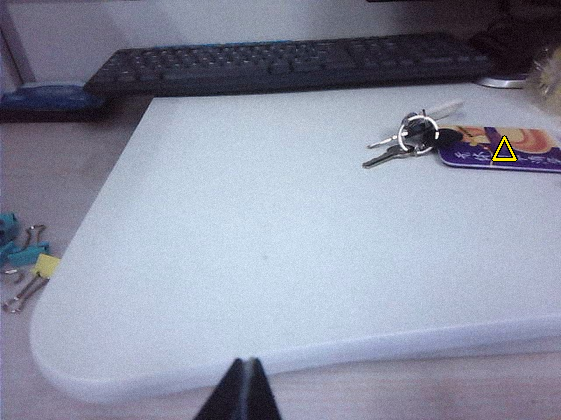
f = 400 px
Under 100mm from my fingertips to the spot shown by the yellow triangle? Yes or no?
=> no
